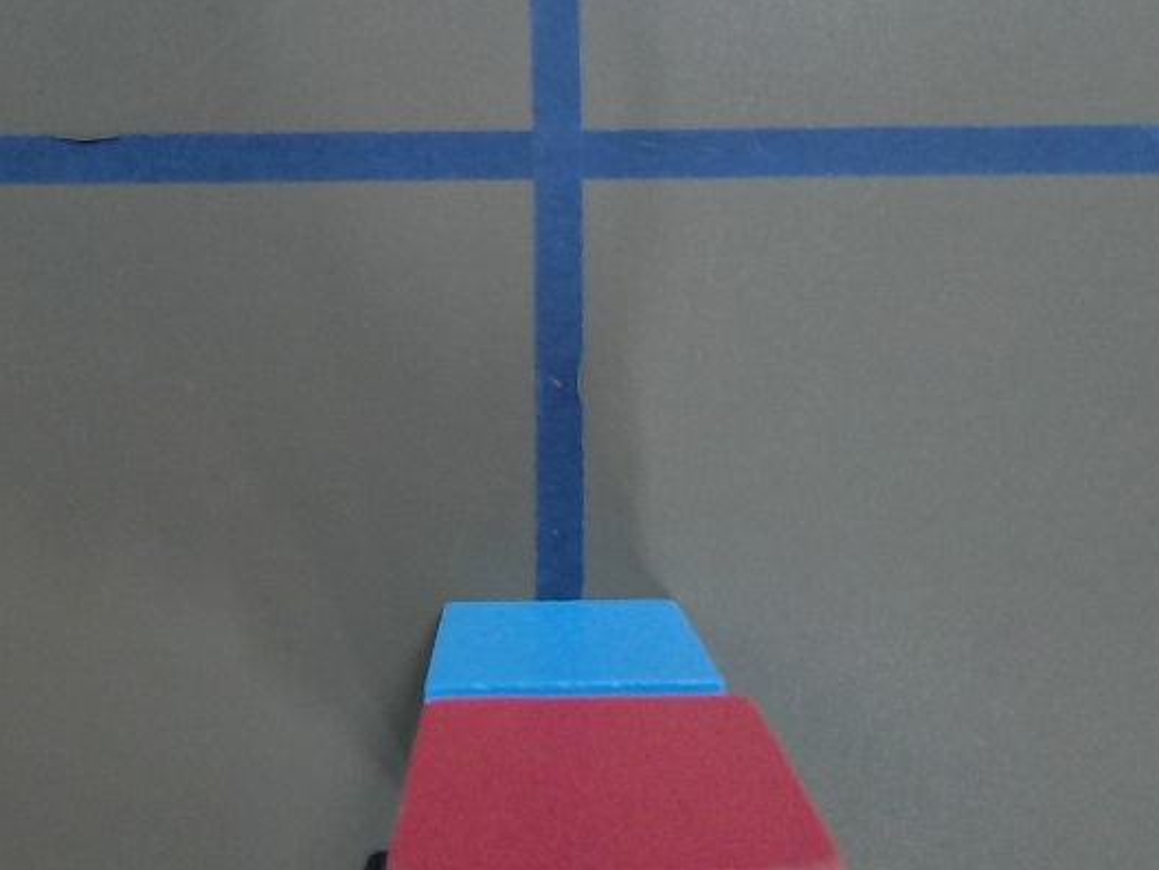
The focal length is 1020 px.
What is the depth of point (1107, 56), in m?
0.21
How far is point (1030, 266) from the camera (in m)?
0.21
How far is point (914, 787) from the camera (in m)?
0.21
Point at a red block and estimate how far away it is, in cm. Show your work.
Pixel: (626, 783)
Opposite edges: (407, 784), (800, 784)
Apparent span = 800 - 407 = 393 px
Actual span ≈ 5.2 cm
Depth = focal length * actual span / apparent span = 1020 * 5.2 / 393 = 13.5 cm
